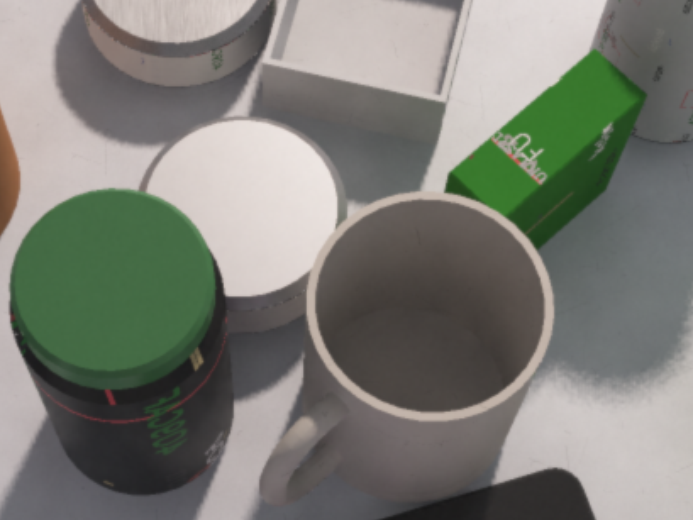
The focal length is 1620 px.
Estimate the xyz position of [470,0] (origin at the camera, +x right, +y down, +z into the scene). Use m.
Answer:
(0.051, -0.107, 0.681)

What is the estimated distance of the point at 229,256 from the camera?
2.087 ft

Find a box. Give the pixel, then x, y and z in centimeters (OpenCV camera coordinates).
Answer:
[554,149], at (7.6, -4.0, 60.4)

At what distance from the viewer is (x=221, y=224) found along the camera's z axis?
641 mm

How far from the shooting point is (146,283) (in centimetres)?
51.5

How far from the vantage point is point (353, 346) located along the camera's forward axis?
65.7cm

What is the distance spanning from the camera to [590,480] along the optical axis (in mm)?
643

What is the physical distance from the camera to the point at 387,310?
2.175ft

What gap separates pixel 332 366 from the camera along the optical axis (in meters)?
0.543

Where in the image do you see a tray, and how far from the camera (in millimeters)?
[375, 7], 719 millimeters

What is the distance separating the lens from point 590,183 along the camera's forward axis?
2.160 feet
